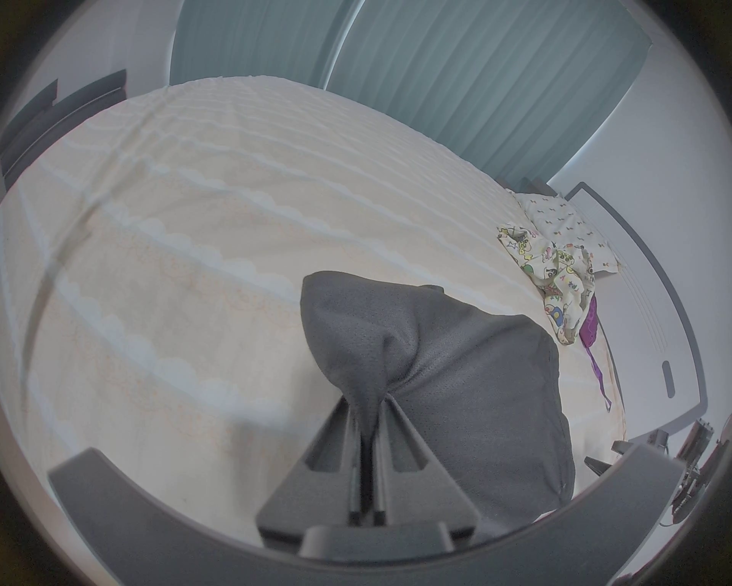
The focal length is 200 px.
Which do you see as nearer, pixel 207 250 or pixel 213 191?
pixel 207 250

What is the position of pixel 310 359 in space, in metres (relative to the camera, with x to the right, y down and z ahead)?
(-0.033, 0.040, 0.114)

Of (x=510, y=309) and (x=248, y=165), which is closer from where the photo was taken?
(x=248, y=165)

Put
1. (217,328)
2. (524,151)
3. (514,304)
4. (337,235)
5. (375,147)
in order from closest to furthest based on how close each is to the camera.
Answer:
1. (217,328)
2. (337,235)
3. (514,304)
4. (375,147)
5. (524,151)

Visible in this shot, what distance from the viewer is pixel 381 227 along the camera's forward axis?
0.690 feet

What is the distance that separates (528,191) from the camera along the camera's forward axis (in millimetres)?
1165

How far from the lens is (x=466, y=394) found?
5.33 inches

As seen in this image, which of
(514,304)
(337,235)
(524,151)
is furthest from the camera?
(524,151)

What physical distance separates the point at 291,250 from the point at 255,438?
0.129 metres

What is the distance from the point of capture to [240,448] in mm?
73

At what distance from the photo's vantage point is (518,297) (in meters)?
0.275

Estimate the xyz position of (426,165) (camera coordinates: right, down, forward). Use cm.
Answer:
(16.3, -33.8, 45.6)

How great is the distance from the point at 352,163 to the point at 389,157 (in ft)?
0.467

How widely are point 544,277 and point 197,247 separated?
0.533 metres

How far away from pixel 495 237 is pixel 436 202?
0.547ft

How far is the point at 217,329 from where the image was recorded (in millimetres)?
99

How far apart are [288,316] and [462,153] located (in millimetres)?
1648

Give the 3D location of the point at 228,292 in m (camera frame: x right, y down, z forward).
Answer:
(-0.088, 0.000, 0.112)

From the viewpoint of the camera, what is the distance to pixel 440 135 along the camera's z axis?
3.584ft

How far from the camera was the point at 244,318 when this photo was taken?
0.358 ft

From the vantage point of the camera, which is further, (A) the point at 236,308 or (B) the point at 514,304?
(B) the point at 514,304

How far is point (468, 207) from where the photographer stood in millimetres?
399

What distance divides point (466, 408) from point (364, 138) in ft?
1.699
